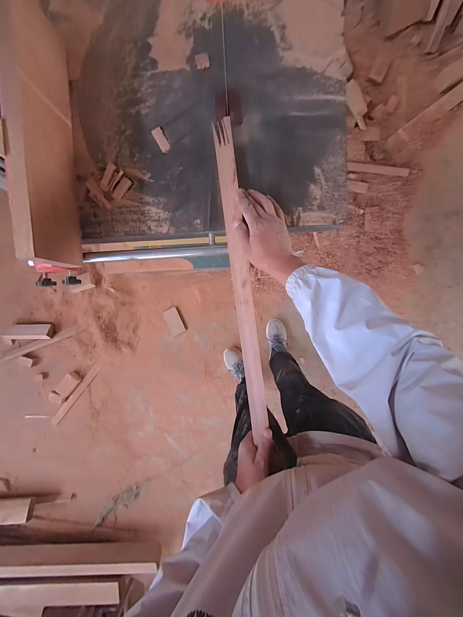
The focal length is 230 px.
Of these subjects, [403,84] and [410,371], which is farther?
[403,84]

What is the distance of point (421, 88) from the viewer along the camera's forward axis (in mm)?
1229

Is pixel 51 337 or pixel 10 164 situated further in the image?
pixel 51 337

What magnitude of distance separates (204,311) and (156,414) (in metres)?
0.648

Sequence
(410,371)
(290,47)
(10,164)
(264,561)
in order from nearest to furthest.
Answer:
(264,561) → (410,371) → (10,164) → (290,47)

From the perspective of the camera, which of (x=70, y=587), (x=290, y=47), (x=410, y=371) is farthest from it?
(x=70, y=587)

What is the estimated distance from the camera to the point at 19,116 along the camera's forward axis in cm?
35.9

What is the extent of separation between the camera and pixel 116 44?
0.456m

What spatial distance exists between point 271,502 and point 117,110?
2.390ft

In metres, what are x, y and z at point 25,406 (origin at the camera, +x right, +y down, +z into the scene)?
(-1.126, 0.537, 1.273)

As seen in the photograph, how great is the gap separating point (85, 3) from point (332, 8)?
1.558 feet

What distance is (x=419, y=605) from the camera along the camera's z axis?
0.432ft

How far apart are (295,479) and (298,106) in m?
0.646

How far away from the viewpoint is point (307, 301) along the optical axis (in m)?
0.356

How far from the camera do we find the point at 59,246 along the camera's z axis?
41.9cm

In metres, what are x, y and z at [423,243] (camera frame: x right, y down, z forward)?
(1.055, -0.359, 1.278)

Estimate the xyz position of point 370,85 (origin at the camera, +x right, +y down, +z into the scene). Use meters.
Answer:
(0.717, -1.148, 1.197)

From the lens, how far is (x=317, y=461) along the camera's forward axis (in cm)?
45.6

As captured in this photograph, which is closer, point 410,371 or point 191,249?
point 410,371

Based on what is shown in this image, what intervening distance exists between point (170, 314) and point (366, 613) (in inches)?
49.55

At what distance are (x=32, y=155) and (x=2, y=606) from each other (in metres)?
1.855

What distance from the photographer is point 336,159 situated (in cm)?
45.7

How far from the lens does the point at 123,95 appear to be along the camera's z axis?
46.5cm
